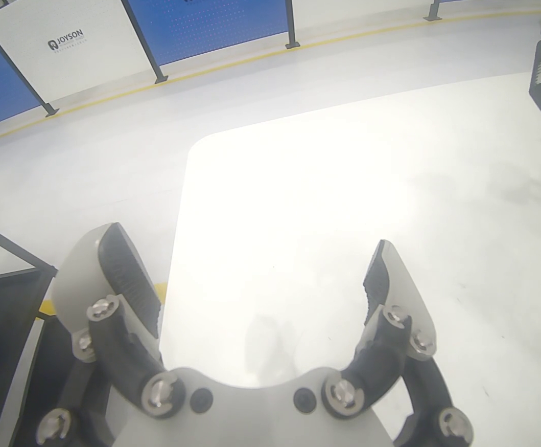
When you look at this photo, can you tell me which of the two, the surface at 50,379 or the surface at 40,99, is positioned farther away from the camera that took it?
the surface at 40,99
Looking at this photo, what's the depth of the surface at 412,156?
0.34 meters
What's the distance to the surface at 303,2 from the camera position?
2.30 meters
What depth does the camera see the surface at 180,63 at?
2.60 meters
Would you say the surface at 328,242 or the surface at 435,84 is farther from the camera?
the surface at 435,84
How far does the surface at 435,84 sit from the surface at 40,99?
4.02 meters
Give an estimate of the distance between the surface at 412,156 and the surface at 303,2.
2.82 meters
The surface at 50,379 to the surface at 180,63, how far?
2.94 meters
